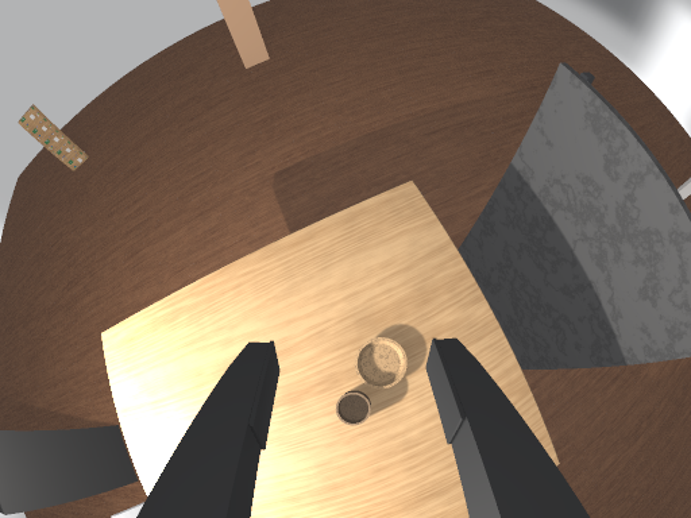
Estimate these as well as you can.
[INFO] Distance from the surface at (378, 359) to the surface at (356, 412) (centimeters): 8.3 centimeters
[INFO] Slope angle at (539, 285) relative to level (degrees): 90°
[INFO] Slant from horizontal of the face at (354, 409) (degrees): 0°
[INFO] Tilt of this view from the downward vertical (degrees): 21°
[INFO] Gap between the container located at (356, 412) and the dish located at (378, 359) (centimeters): 1.3 centimeters
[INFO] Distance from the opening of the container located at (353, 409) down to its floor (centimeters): 2.1 centimeters
